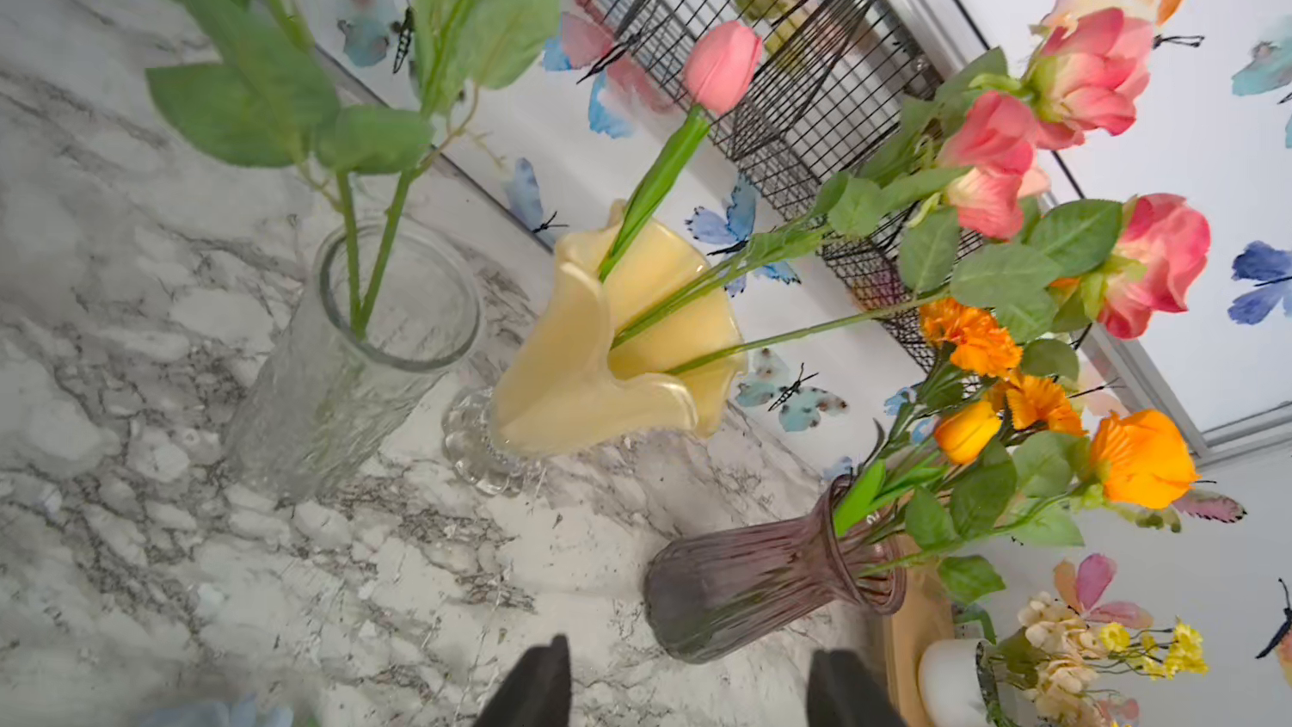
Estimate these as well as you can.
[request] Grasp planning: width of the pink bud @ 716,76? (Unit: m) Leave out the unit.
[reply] 0.034
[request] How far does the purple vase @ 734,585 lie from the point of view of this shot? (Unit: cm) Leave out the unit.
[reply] 45.2
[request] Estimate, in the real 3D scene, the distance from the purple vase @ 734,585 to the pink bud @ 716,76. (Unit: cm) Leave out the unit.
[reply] 34.2
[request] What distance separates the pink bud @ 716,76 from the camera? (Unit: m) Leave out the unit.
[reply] 0.306
